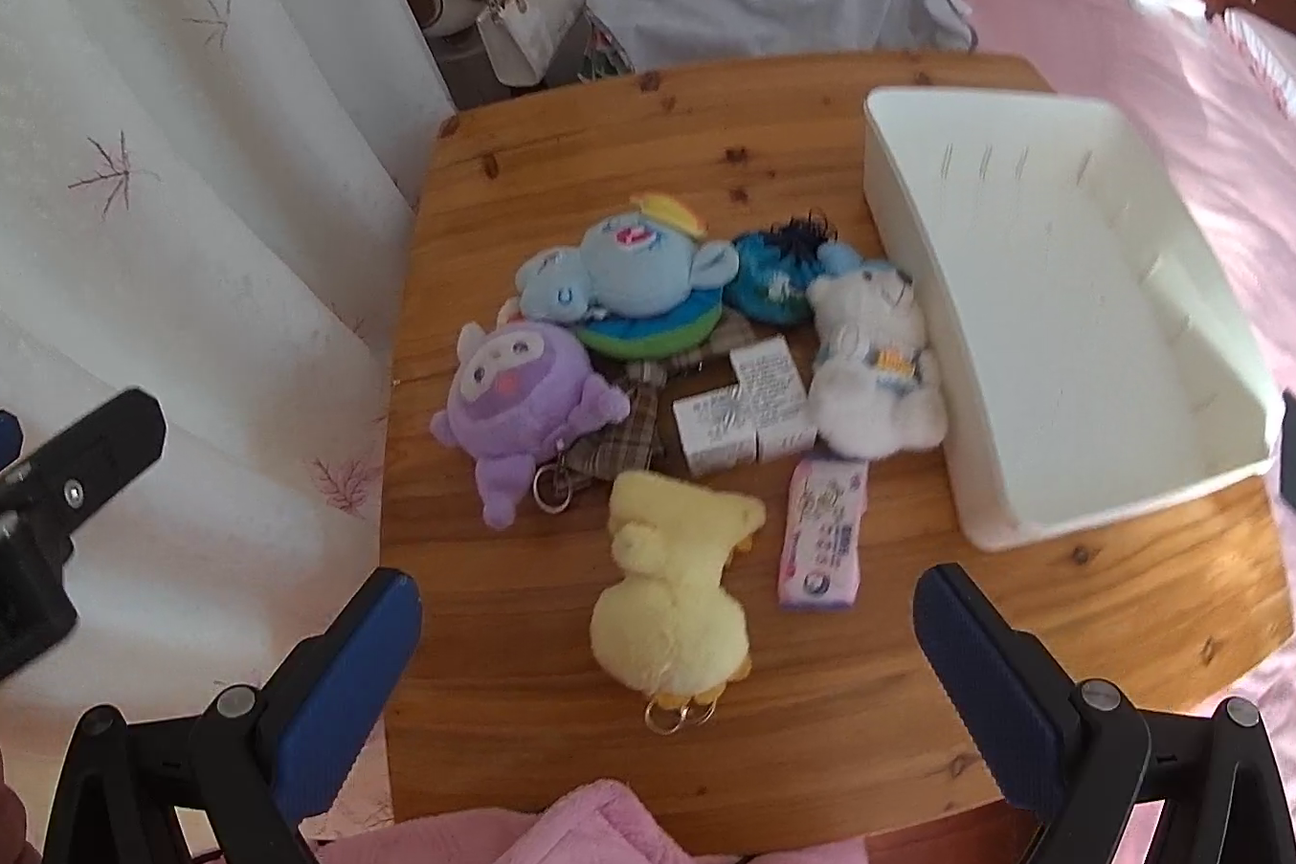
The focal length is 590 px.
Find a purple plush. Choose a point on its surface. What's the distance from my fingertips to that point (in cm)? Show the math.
Where the fingertips would meet: at (675, 563), depth ≈ 12.9 cm
Purple plush: at (516, 394), depth ≈ 30.6 cm
Forward = object depth − fingertip depth = 30.6 − 12.9 = 17.7 cm
Right of the fingertips ≈ -8.3 cm
Down from the fingertips ≈ -3.9 cm
Straight-line distance = √(forward² + right² + down²) = √(17.7² + (-8.3)² + (-3.9)²) = 19.9 cm
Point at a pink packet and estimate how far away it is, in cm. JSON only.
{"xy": [823, 529], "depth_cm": 29.3}
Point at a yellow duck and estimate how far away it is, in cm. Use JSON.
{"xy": [671, 586], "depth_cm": 27.1}
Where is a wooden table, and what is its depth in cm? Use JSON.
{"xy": [852, 681], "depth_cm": 28.3}
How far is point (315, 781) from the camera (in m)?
0.061
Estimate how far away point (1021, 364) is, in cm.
34.5
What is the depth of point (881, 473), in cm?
33.1
